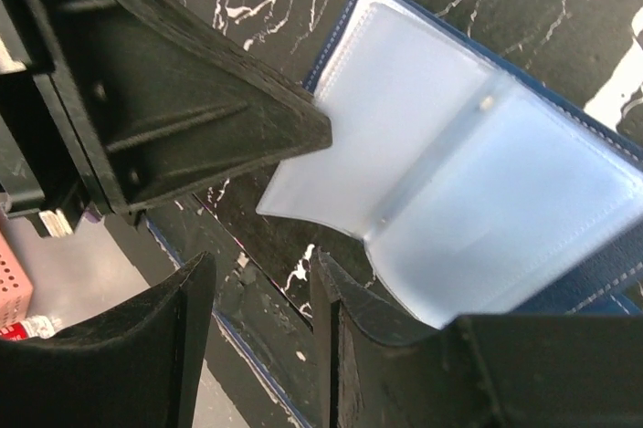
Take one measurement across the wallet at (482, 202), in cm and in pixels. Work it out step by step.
Actual size: about 13.3 cm
Edge pixels: (313, 93), (620, 291)
Size in pixels = sqrt((620 - 313)^2 + (291 - 93)^2) = 365 px
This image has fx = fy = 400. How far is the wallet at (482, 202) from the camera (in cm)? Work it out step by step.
Depth = focal length * actual size / size in pixels = 400 * 13.3 / 365 = 14.6 cm
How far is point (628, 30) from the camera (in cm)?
12.8
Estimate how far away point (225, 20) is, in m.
0.24
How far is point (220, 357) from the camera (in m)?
0.32
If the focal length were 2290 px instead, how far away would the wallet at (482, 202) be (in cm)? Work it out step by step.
Depth = focal length * actual size / size in pixels = 2290 * 13.3 / 365 = 83.4 cm
